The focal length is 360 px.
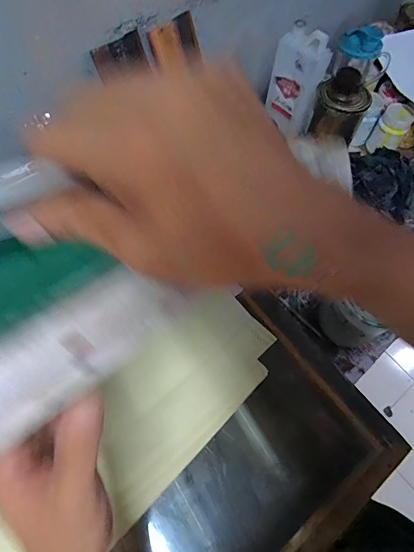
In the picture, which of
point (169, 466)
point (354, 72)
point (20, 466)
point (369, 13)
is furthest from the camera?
point (369, 13)

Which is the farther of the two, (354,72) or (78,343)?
(354,72)

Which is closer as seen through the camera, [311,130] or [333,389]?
[333,389]

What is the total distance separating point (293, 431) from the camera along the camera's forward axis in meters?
0.57

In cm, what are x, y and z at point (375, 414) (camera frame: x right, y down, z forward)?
(20.9, 17.1, 44.5)

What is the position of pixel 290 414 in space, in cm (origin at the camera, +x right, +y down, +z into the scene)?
(13.3, 22.1, 57.4)

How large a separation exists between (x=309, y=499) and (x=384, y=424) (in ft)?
0.46

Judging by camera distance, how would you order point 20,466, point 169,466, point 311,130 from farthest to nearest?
point 311,130
point 169,466
point 20,466

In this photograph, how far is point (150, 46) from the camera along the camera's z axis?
60.1 centimetres

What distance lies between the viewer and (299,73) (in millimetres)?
690

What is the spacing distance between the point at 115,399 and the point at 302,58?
2.169 feet

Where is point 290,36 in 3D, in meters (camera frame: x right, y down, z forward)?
(0.154, -0.441, 0.662)

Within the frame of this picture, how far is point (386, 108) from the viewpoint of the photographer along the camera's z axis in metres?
0.77

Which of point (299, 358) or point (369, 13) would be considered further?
point (369, 13)

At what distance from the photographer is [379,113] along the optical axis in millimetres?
775

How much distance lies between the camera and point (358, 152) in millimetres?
838

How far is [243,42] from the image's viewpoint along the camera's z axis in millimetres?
790

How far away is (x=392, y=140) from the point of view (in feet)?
2.54

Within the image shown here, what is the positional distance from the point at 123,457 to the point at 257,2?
2.745 feet

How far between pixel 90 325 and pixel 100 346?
0.46 inches

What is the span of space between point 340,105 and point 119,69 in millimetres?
411

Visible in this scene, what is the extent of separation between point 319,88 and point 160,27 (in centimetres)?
31.4

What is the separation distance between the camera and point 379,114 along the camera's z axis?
777mm
